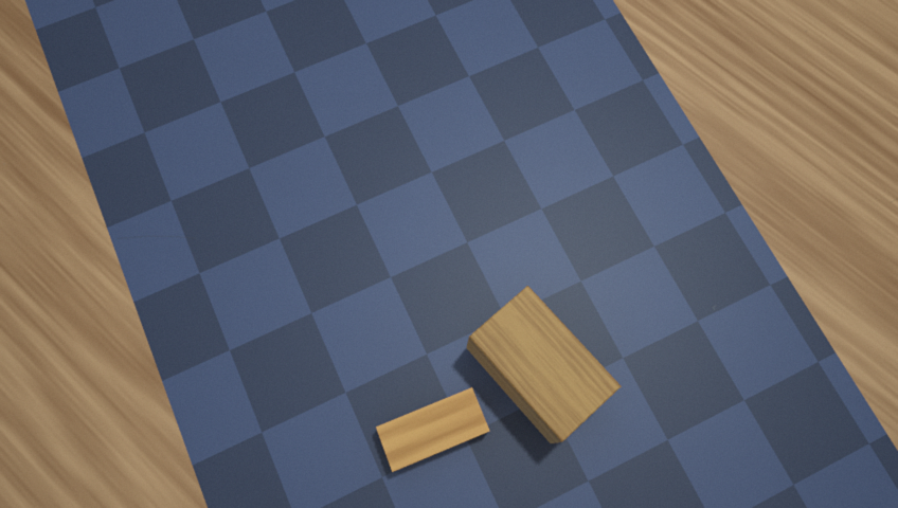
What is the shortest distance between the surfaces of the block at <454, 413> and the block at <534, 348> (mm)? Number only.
10
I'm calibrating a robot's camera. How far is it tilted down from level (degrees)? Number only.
74
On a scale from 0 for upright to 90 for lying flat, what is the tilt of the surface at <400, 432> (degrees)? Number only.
90
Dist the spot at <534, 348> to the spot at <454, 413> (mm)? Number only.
40
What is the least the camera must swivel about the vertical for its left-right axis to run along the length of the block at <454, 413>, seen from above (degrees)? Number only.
22
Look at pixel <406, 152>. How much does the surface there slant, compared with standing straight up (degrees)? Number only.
90
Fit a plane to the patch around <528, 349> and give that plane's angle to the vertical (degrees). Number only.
90
